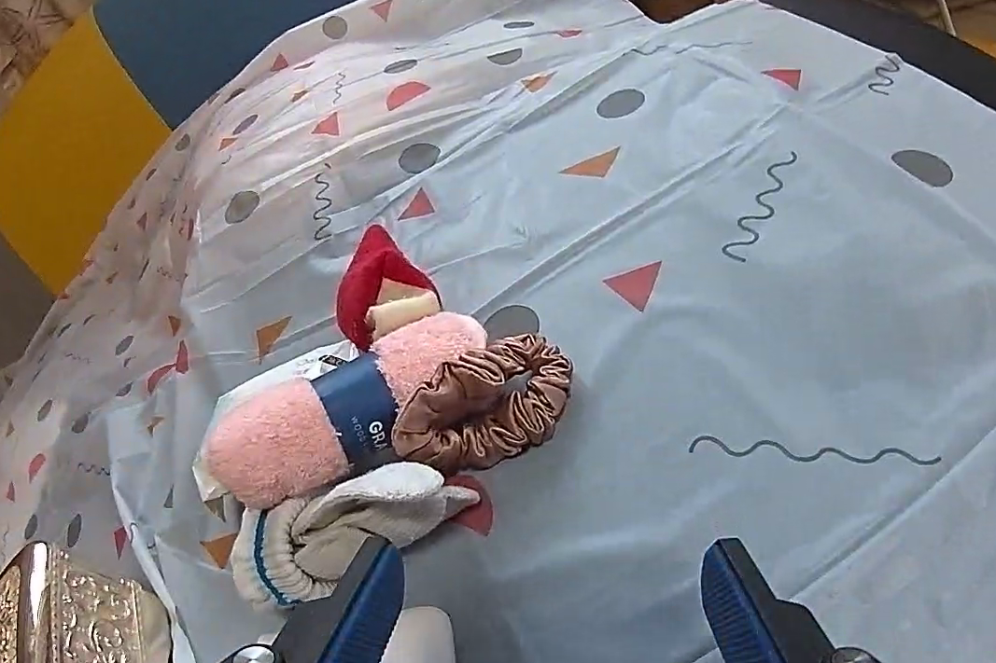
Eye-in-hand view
**Imagine showing someone this image flipped left-to-right; which object would they see farther right, the pink yarn skein or the brown satin scrunchie?**
the pink yarn skein

**An arrow drawn on the photo from the brown satin scrunchie to the pink yarn skein points which way horizontally, left or right?**
left

**If you rotated this photo by 180 degrees, would the rolled grey-white sock at (331, 534) be the higher of the two, compared with the brown satin scrunchie?**
yes

